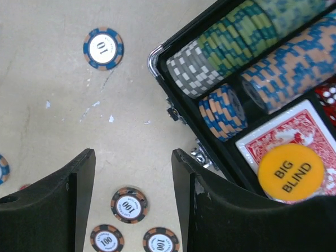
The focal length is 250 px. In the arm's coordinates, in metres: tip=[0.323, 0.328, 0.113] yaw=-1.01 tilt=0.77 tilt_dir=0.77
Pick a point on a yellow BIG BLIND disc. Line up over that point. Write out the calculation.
Yellow BIG BLIND disc: pixel (291, 172)
Spot straight below the gripper: (153, 129)
Offset right in the image ≈ 0.116 m
Offset up in the image ≈ -0.027 m
Image right, in the arm's axes = (cos(yaw), sin(yaw)) = (cos(-1.01), sin(-1.01)) = (0.532, -0.847)
Image up, in the arm's axes = (-sin(yaw), cos(yaw)) = (0.847, 0.532)
Move = offset right · image right + offset up · image up = 0.116 · (0.532, -0.847) + (-0.027) · (0.847, 0.532) = (0.039, -0.113) m
New position = tip + move = (0.323, 0.328) + (0.039, -0.113) = (0.362, 0.215) m
Distance to move = √(0.039² + (-0.113)²) = 0.120 m
Lined up before the move (within 0.02 m)? 0.120 ≥ 0.02, so no
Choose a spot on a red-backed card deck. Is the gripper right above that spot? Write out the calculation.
Red-backed card deck: pixel (310, 127)
Spot straight below the gripper: (153, 129)
Offset right in the image ≈ 0.129 m
Offset up in the image ≈ 0.009 m
Image right, in the arm's axes = (cos(yaw), sin(yaw)) = (cos(-1.01), sin(-1.01)) = (0.532, -0.847)
Image up, in the arm's axes = (-sin(yaw), cos(yaw)) = (0.847, 0.532)
Move = offset right · image right + offset up · image up = 0.129 · (0.532, -0.847) + 0.009 · (0.847, 0.532) = (0.076, -0.104) m
New position = tip + move = (0.323, 0.328) + (0.076, -0.104) = (0.399, 0.224) m
Distance to move = √(0.076² + (-0.104)²) = 0.129 m
Lined up (within 0.02 m)? 0.129 ≥ 0.02, so no
